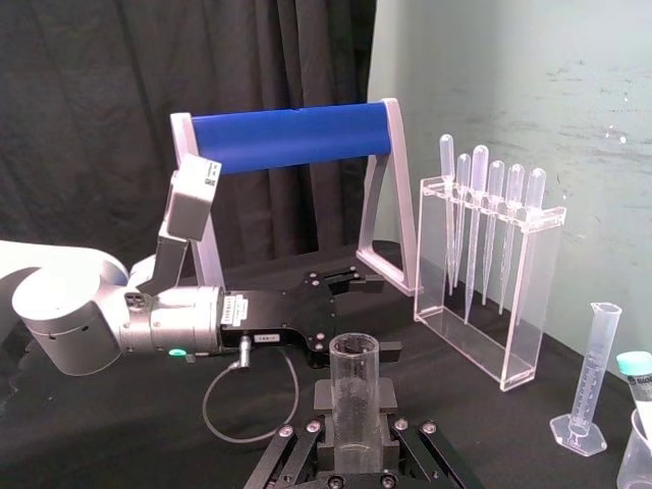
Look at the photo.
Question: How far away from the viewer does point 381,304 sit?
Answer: Point 381,304 is at a depth of 0.592 m.

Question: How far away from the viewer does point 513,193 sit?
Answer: Point 513,193 is at a depth of 0.382 m.

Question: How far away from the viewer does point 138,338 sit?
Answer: Point 138,338 is at a depth of 0.320 m.

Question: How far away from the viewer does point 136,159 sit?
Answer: Point 136,159 is at a depth of 1.030 m.

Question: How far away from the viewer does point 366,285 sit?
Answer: Point 366,285 is at a depth of 0.390 m.

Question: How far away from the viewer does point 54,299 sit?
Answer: Point 54,299 is at a depth of 0.300 m.

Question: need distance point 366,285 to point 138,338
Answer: The Euclidean distance from point 366,285 to point 138,338 measures 0.205 m.

